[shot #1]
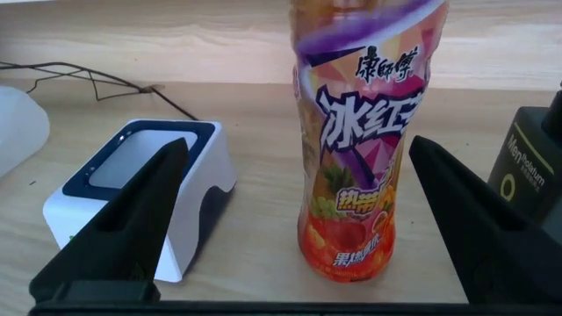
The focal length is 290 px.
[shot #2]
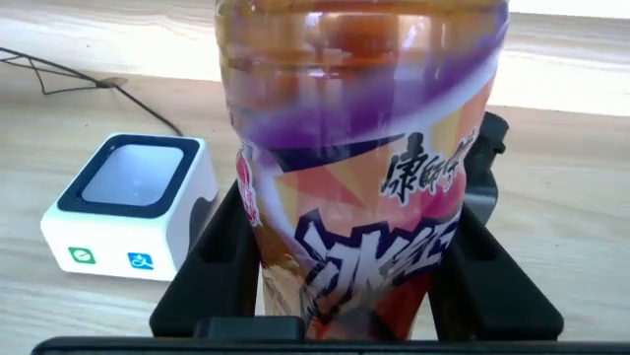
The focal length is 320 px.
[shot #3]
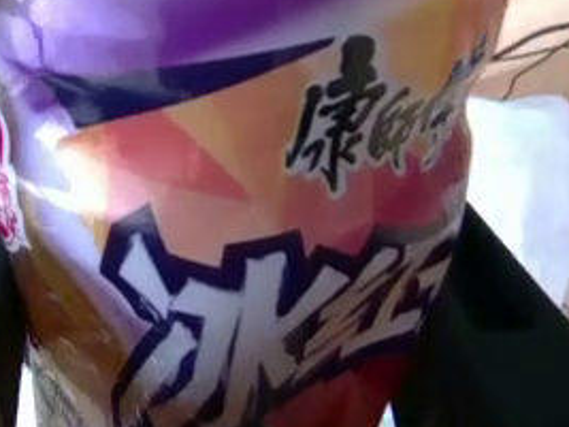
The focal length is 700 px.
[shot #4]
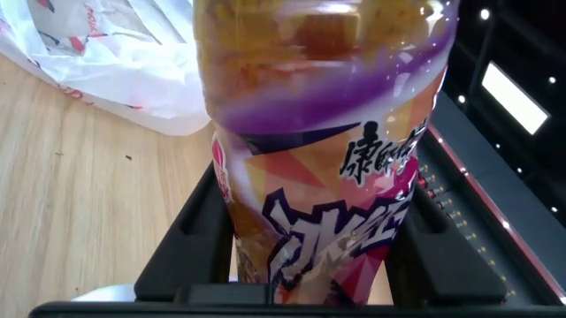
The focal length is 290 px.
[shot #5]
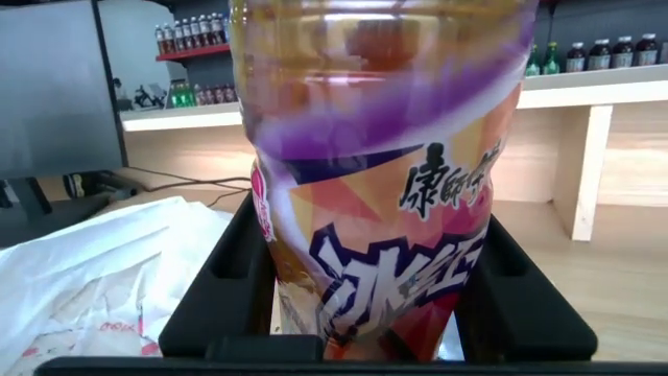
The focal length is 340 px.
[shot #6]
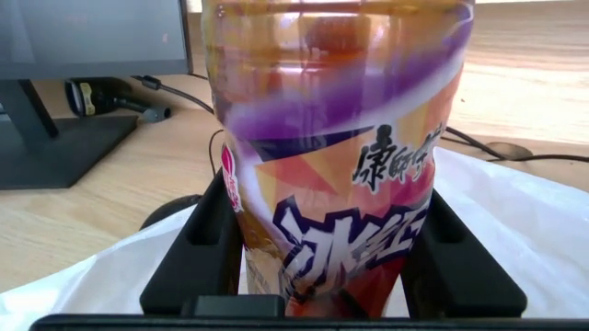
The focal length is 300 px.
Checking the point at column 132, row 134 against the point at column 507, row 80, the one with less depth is the point at column 507, row 80.
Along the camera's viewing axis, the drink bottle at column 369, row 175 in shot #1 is 5.4 inches out.
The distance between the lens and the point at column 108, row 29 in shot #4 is 10.9 inches.
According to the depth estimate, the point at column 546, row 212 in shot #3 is 15.4 inches from the camera.
